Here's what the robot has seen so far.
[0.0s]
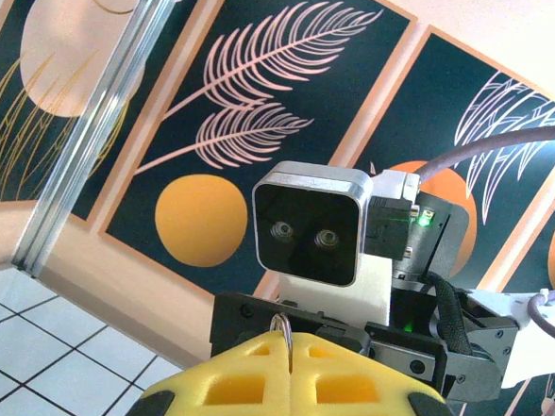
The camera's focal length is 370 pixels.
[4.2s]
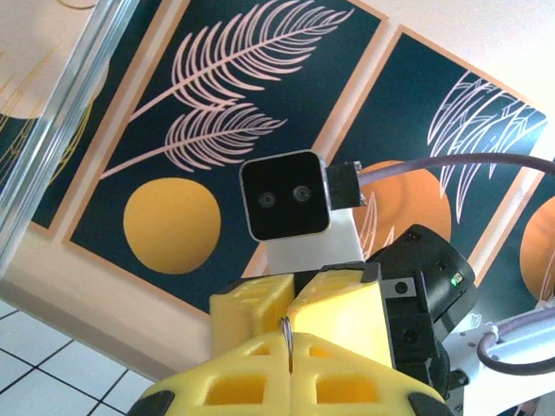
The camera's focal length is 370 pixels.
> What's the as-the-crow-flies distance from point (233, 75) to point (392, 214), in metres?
0.375 m
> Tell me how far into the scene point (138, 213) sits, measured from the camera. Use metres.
0.680 m
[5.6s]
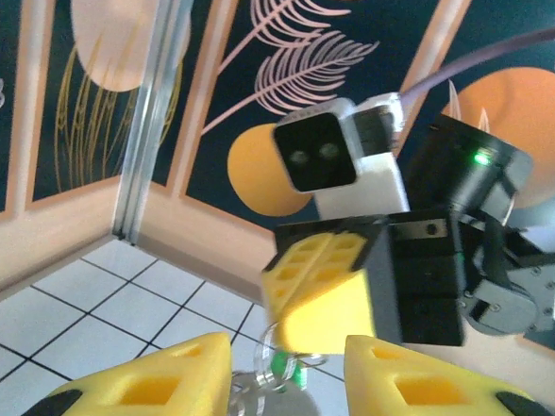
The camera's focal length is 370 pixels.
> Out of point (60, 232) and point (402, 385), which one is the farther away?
point (60, 232)
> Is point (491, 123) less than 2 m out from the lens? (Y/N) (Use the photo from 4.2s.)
Y
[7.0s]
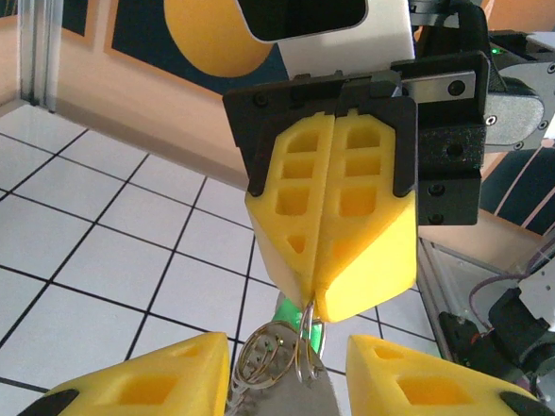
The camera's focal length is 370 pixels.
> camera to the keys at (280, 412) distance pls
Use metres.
0.099 m
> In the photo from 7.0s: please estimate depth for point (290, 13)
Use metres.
0.129 m
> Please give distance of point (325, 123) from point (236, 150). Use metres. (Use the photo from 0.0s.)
0.168 m
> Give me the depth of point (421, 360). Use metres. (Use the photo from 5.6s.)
0.074 m
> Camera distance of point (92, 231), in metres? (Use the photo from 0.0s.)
0.725 m
